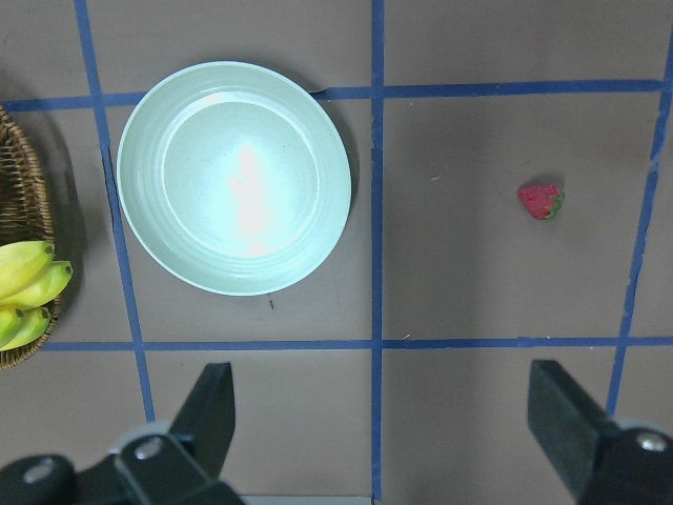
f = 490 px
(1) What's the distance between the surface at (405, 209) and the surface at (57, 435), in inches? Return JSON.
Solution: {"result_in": 17.5}
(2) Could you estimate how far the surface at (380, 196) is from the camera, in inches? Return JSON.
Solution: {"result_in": 17.2}
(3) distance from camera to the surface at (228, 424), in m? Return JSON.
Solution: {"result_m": 0.137}
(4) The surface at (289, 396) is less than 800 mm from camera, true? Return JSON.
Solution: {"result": true}
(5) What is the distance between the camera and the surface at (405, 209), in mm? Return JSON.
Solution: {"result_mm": 440}
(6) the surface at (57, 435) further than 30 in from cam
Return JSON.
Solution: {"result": false}
